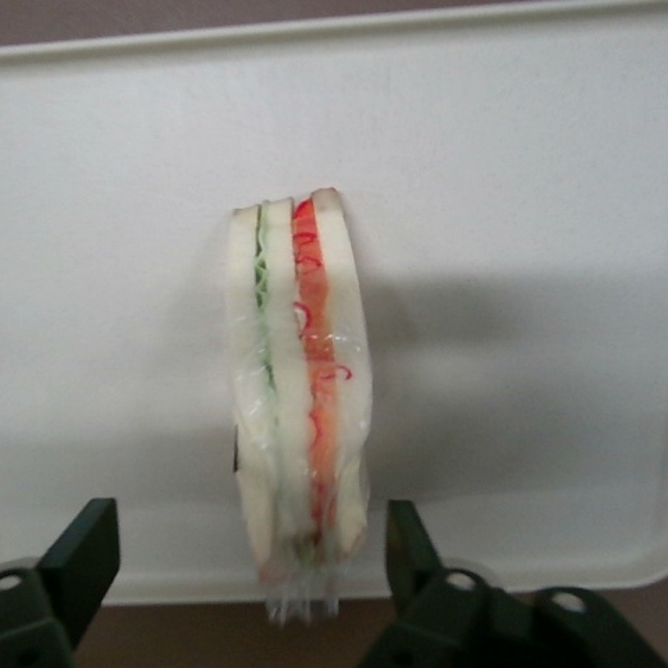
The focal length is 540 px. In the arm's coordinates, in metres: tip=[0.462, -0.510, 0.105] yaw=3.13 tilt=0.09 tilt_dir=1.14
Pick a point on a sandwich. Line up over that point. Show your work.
Sandwich: at (302, 402)
Spot straight below the gripper: (258, 501)
Offset right in the picture ≈ 0.014 m
Offset up in the picture ≈ 0.025 m
Picture right, in the arm's axes = (cos(yaw), sin(yaw)) = (cos(3.13), sin(3.13)) = (-1.000, 0.012)
Picture up, in the arm's axes = (-sin(yaw), cos(yaw)) = (-0.012, -1.000)
Move = offset right · picture right + offset up · picture up = 0.014 · (-1.000, 0.012) + 0.025 · (-0.012, -1.000) = (-0.014, -0.025) m
New position = tip + move = (0.462, -0.510) + (-0.014, -0.025) = (0.448, -0.535) m
Distance to move = √((-0.014)² + (-0.025)²) = 0.029 m
Lined up to begin with (within 0.02 m)? 0.029 ≥ 0.02, so no
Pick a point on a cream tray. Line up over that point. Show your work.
Cream tray: at (56, 280)
Spot straight below the gripper: (258, 501)
Offset right in the picture ≈ -0.101 m
Offset up in the picture ≈ 0.058 m
Picture right, in the arm's axes = (cos(yaw), sin(yaw)) = (cos(3.13), sin(3.13)) = (-1.000, 0.012)
Picture up, in the arm's axes = (-sin(yaw), cos(yaw)) = (-0.012, -1.000)
Move = offset right · picture right + offset up · picture up = -0.101 · (-1.000, 0.012) + 0.058 · (-0.012, -1.000) = (0.100, -0.059) m
New position = tip + move = (0.462, -0.510) + (0.100, -0.059) = (0.562, -0.569) m
Distance to move = √(0.100² + (-0.059)²) = 0.116 m
Lined up to begin with (within 0.02 m)? 0.116 ≥ 0.02, so no
